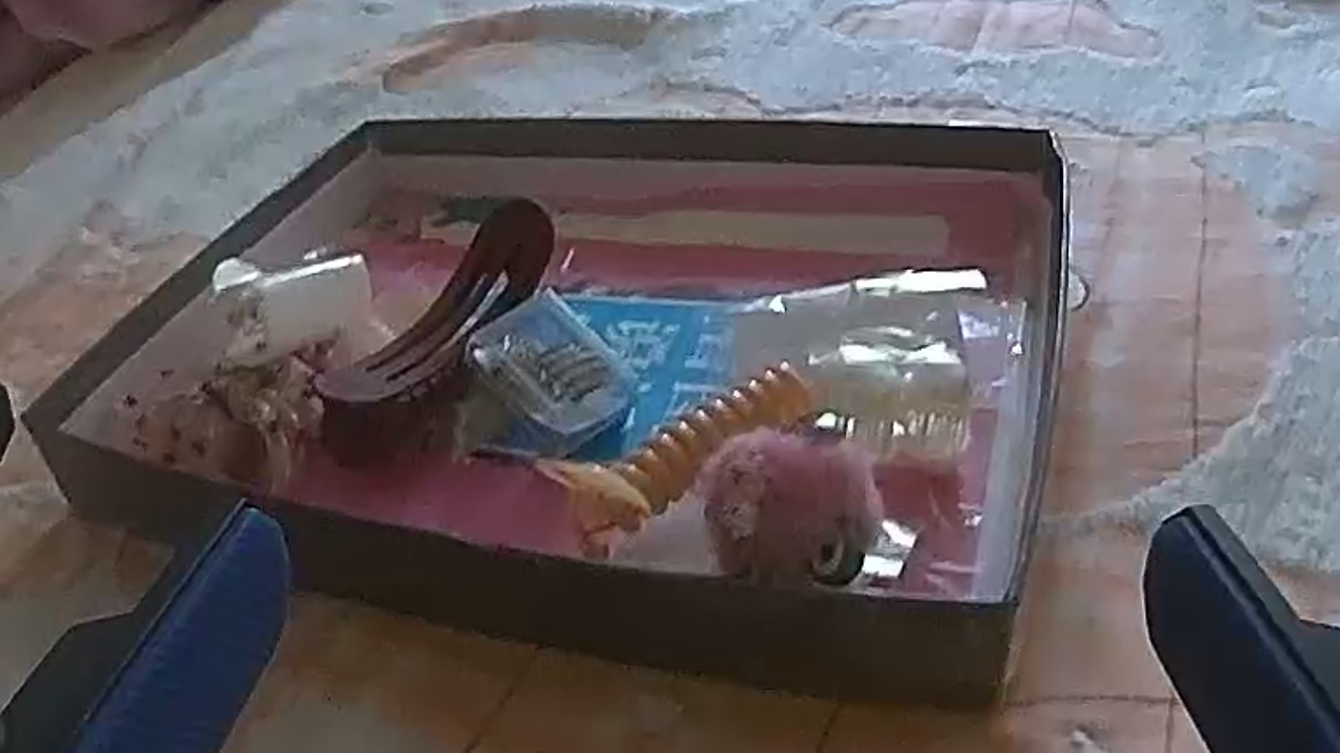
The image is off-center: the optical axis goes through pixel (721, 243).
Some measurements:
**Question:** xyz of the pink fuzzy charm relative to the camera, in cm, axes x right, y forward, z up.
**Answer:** [1.6, 22.1, -6.0]

